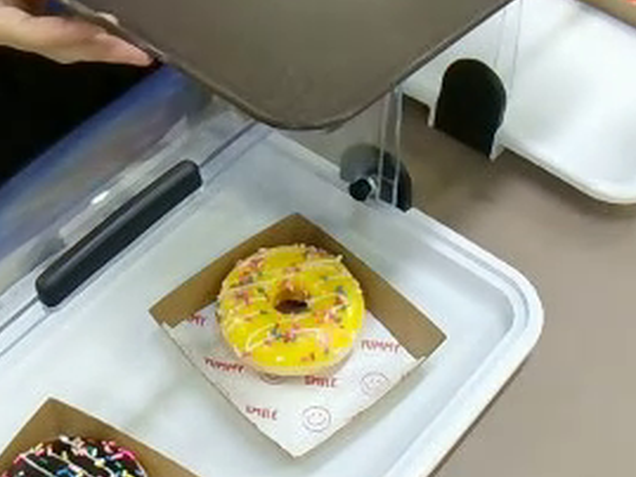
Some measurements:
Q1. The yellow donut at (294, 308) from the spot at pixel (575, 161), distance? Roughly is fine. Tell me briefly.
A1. Estimated: 0.28 metres.

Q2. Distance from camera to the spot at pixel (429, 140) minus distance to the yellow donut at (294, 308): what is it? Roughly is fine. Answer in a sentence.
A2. The spot at pixel (429, 140) sits 0.14 metres further back.

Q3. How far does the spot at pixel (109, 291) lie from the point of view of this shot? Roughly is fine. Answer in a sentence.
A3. That's 0.58 metres.

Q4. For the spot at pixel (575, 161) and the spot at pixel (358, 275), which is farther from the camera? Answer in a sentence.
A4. That's the spot at pixel (575, 161).

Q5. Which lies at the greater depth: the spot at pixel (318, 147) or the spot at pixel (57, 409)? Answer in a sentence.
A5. The spot at pixel (318, 147) is deeper.

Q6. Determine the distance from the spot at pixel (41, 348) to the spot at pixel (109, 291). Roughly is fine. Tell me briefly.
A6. 0.06 metres

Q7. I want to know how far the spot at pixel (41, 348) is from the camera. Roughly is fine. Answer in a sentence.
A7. It's about 0.55 metres away.

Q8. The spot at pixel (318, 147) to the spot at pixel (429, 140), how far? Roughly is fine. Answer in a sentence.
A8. I'd say 0.09 metres.

